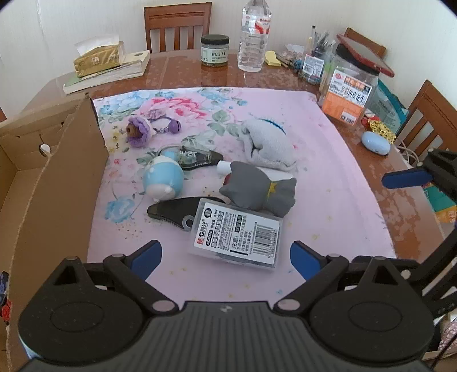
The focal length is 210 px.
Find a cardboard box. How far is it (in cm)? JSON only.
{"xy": [48, 195], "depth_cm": 12.5}
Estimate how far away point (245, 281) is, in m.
0.188
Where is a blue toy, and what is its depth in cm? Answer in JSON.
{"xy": [164, 176], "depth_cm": 20.6}
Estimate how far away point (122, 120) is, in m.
0.324
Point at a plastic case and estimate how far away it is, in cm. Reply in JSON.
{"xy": [234, 234], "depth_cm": 19.5}
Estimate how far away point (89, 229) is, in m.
0.201
